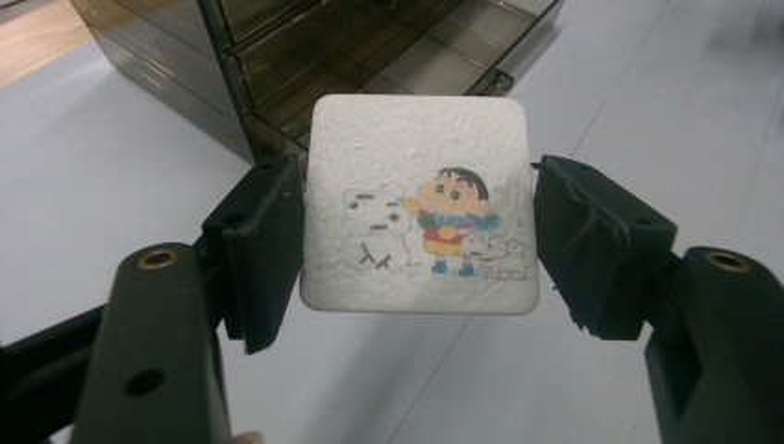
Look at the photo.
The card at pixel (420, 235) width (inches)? 2.1
